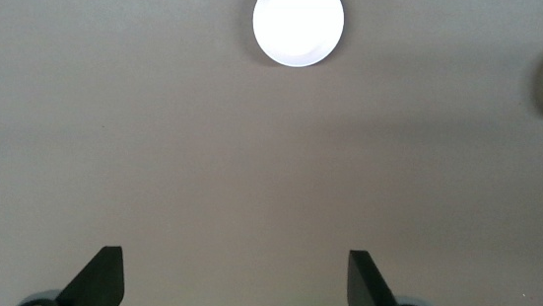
If you want to line up with the white bowl @ column 298, row 15, is it a left or a right move?

right

In the tool frame, what's the up-or-down component of the offset to the white bowl @ column 298, row 15 from the tool axis (cm)? No need to be exact.

19 up

Tell me how much farther the gripper must advance to line up with the white bowl @ column 298, row 15. Give it in cm. No need to be exact. Leave out the unit.

39

